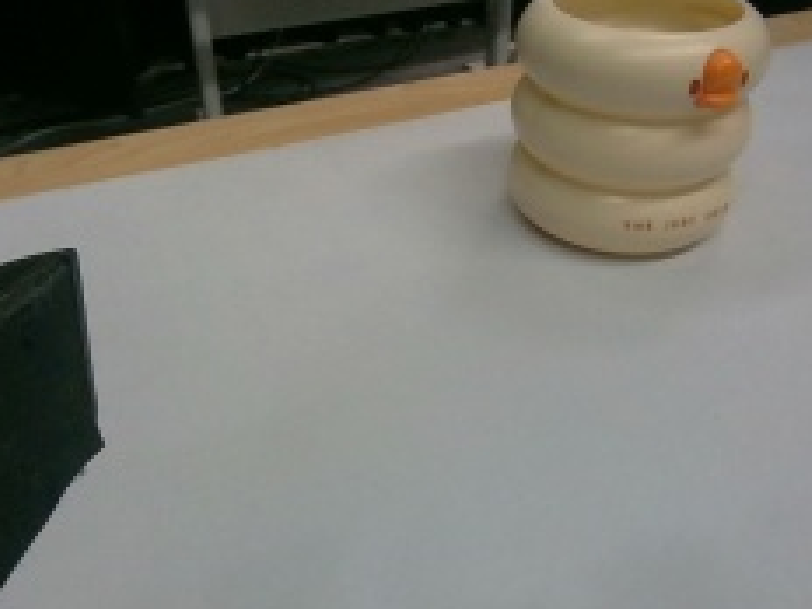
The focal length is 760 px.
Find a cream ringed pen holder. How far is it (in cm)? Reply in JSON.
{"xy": [642, 47], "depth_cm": 28.4}
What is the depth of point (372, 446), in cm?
25.0
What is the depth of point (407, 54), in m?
2.185
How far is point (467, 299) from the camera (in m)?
0.313
